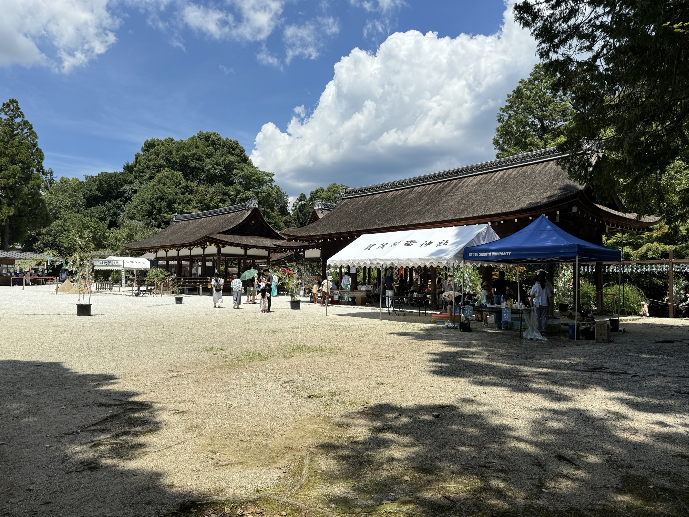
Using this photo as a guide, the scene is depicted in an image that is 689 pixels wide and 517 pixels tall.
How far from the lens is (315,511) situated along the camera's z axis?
288 cm

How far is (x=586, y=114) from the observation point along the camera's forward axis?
10.1 meters

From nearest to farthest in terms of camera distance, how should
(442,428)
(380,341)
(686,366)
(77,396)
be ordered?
(442,428) < (77,396) < (686,366) < (380,341)

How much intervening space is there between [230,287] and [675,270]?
24477 mm

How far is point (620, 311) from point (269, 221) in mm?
38750

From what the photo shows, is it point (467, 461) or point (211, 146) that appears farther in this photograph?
point (211, 146)

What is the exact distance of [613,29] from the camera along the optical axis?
874 cm

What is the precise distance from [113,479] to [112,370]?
416 cm

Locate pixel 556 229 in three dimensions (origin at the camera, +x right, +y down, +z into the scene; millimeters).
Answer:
(5372, -729, 11555)

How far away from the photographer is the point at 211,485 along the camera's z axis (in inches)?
127

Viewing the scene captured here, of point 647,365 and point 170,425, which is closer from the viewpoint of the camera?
point 170,425

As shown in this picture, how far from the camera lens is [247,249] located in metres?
31.5

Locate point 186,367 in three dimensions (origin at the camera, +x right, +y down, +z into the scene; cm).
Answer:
(-253, 174, 728)

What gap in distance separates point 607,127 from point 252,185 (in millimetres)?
43842

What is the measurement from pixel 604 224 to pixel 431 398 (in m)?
15.5

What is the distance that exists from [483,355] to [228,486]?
20.4 feet

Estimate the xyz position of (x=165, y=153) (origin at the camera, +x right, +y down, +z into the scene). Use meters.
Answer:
(-20.73, -12.17, 52.72)

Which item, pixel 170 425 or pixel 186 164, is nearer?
pixel 170 425

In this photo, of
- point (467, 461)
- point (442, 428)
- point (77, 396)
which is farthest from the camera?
point (77, 396)

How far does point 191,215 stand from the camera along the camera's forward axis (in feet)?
123

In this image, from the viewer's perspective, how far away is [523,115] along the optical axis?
109ft

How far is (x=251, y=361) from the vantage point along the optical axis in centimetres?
779

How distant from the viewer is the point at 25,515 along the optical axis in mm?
2803
